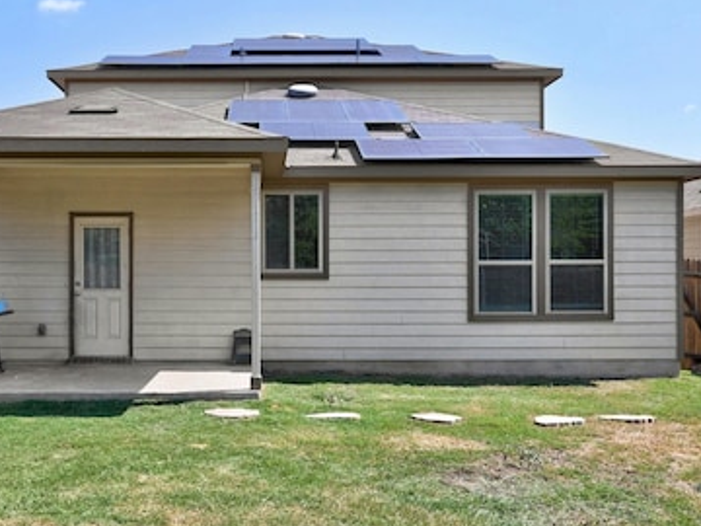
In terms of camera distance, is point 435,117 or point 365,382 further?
point 435,117

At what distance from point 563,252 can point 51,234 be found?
7.21 meters

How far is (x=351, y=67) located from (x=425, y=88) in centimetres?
163

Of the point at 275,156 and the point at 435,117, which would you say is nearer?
the point at 275,156

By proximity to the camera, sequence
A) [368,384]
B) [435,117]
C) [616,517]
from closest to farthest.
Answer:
[616,517] < [368,384] < [435,117]

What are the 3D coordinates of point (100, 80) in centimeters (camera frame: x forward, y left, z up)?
(1310, 528, 385)

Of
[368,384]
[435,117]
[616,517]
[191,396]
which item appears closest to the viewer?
[616,517]

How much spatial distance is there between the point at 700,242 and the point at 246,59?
34.2ft

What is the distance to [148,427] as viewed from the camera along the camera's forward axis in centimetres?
571

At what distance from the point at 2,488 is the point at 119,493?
2.67 ft

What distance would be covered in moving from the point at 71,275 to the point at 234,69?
253 inches

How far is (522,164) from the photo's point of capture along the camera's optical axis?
30.0 ft

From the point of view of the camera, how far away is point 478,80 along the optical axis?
1406 centimetres

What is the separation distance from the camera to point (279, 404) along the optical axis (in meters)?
6.86

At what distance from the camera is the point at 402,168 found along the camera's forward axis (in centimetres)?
896

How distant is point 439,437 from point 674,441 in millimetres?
2011

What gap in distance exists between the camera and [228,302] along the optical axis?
29.9ft

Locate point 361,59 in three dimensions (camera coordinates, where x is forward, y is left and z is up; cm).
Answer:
(1453, -19, 451)

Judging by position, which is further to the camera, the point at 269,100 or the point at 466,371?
the point at 269,100

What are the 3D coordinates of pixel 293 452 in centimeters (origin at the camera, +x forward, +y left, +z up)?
(504, 46, -149)

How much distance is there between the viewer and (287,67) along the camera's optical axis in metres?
13.7

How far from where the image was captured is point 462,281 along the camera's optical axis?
9237mm

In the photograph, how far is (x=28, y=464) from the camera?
4.50 m
